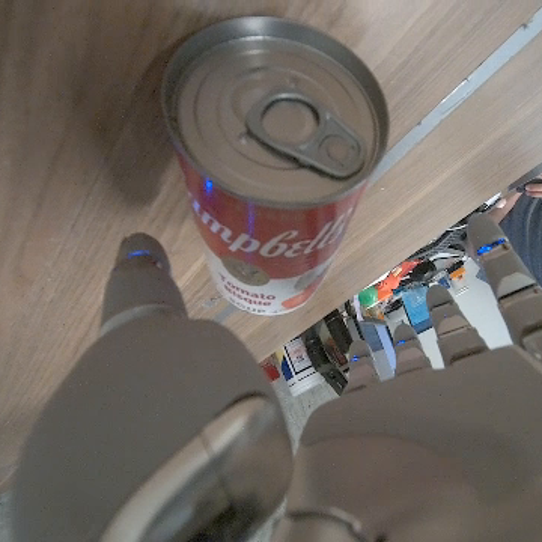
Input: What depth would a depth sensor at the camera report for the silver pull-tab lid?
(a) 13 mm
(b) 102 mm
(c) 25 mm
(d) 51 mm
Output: (b)
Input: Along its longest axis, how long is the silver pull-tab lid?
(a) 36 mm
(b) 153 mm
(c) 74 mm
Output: (a)
